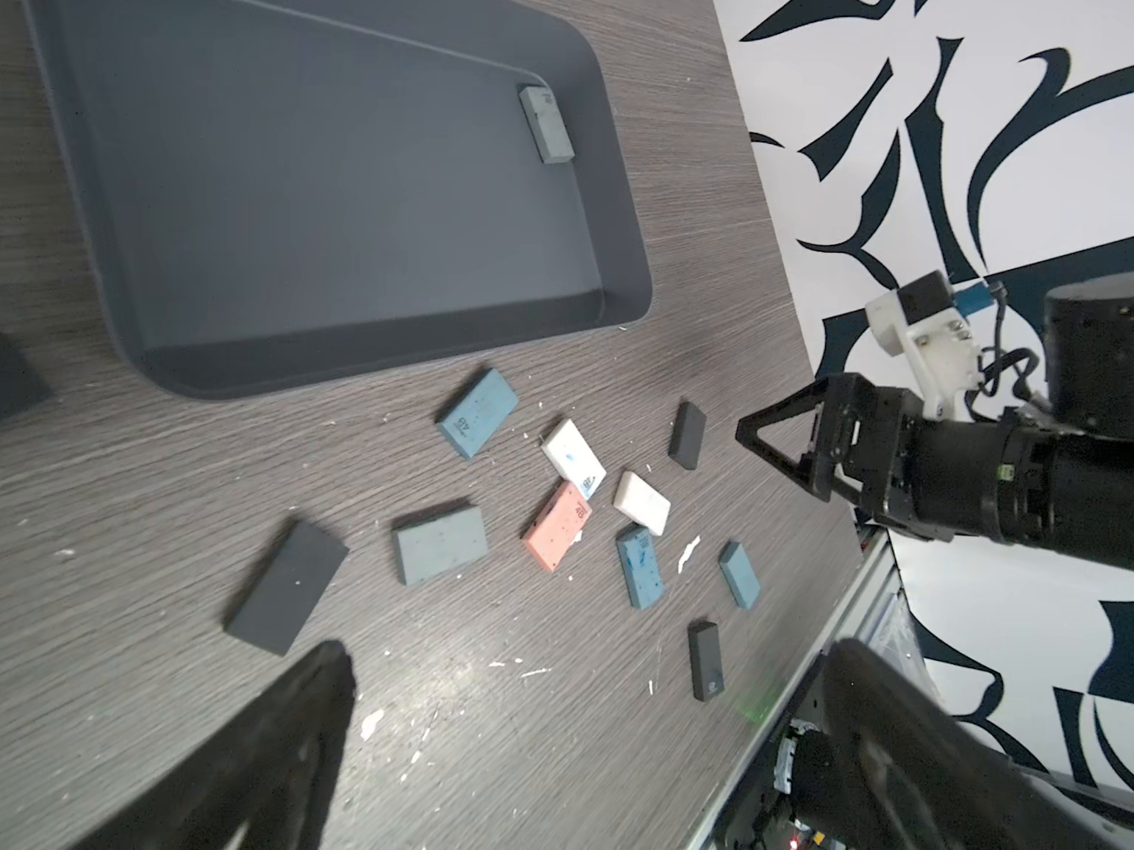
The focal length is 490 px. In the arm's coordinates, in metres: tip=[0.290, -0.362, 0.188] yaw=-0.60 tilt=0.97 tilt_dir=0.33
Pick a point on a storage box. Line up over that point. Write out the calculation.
Storage box: pixel (348, 351)
Going straight down, the gripper lands at: (331, 591)
Error right in the picture ≈ -0.005 m (measured in the arm's xy plane; from this camera angle, the point appears right of the landing spot)
Error up in the picture ≈ 0.105 m
Picture right, in the arm's axes = (cos(yaw), sin(yaw)) = (cos(-0.60), sin(-0.60)) = (0.825, -0.565)
Picture up, in the arm's axes = (-sin(yaw), cos(yaw)) = (0.565, 0.825)
Move = error right * picture right + error up * picture up = -0.005 * (0.825, -0.565) + 0.105 * (0.565, 0.825) = (0.055, 0.089) m
New position = tip + move = (0.290, -0.362) + (0.055, 0.089) = (0.345, -0.273) m
Distance to move = sqrt(0.055^2 + 0.089^2) = 0.105 m
Already lined up (within 0.02 m)? 0.105 >= 0.02, so no
